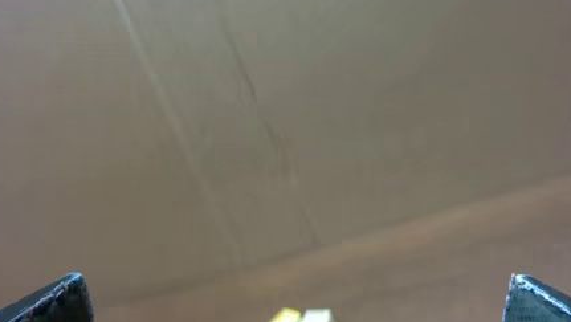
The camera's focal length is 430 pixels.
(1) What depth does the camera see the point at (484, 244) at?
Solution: Roughly 50.6 centimetres.
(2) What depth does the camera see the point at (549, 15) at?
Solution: Roughly 51.6 centimetres.
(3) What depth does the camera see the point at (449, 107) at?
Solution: Roughly 57.5 centimetres.
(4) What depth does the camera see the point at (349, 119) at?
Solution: Roughly 61.2 centimetres.
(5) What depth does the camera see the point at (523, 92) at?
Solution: Roughly 54.9 centimetres.
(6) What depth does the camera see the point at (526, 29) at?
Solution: Roughly 52.6 centimetres.
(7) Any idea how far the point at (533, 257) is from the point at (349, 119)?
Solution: Roughly 28.5 centimetres.
